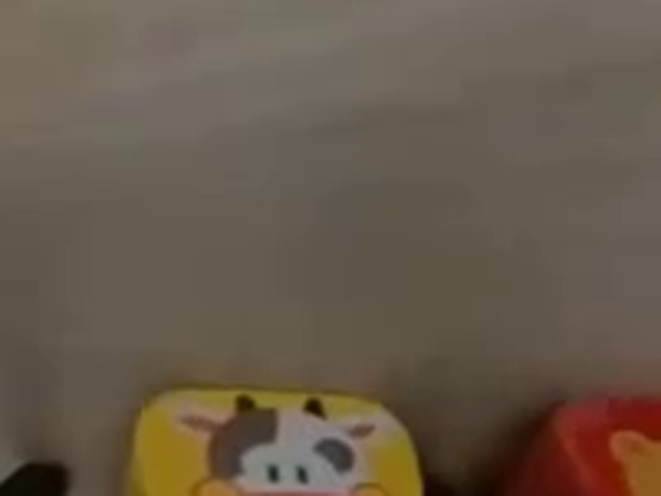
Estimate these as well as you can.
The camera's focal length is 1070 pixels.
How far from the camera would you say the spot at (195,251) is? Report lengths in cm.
8.0 cm
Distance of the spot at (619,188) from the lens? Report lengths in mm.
82 mm
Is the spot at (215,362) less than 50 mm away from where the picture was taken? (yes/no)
no
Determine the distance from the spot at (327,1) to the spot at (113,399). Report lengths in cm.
4.1 cm
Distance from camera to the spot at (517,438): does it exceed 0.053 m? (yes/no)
yes
